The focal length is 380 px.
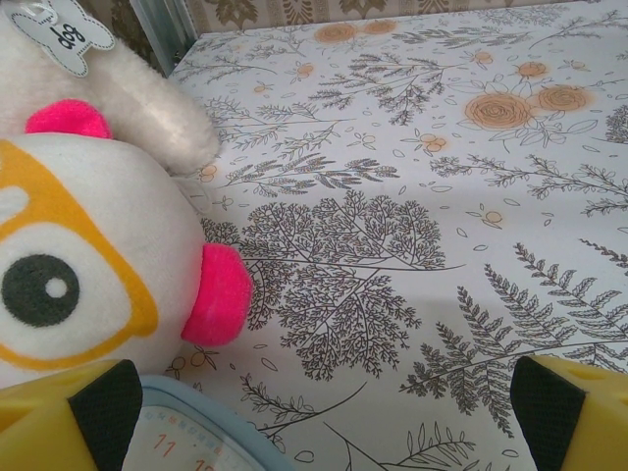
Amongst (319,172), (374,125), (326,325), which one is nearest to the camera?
(326,325)

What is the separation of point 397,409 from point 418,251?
7.5 centimetres

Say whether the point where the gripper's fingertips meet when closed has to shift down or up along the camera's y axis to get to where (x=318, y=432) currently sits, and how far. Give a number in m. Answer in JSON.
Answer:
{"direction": "down", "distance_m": 0.040}

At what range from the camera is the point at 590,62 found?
0.265 m

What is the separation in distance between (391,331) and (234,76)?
0.881 feet

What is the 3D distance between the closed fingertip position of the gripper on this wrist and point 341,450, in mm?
64

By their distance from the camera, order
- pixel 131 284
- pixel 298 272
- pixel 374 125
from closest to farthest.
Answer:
pixel 131 284
pixel 298 272
pixel 374 125

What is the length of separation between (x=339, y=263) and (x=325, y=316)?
30 millimetres

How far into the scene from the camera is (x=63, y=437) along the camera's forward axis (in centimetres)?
6.9

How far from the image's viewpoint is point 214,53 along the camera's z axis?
0.368 m

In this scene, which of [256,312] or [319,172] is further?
[319,172]

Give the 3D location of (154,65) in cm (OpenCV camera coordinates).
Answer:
(-18.4, -19.3, 42.8)

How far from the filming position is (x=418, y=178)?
22.0cm

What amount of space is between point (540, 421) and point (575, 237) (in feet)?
0.416

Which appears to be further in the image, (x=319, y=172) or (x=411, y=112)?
(x=411, y=112)

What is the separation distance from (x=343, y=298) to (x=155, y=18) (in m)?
0.406

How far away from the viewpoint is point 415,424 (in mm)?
141

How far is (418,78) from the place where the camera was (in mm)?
285

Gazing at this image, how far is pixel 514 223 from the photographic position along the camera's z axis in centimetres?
19.0

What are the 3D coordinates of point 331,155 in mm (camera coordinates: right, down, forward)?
(9, -51, 245)

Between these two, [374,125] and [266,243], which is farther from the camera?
[374,125]

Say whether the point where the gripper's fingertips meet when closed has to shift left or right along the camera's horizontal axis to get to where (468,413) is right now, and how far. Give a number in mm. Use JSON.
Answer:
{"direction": "right", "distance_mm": 54}

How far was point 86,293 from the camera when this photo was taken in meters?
0.122

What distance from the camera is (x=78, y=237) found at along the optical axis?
0.125 m

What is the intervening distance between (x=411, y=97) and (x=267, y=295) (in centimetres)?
17.9

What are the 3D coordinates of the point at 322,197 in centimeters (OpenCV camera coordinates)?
(0.3, -2.2, 22.2)

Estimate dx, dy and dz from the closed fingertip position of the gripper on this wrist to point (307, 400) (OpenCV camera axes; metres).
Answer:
(-0.006, 0.031, 0.058)
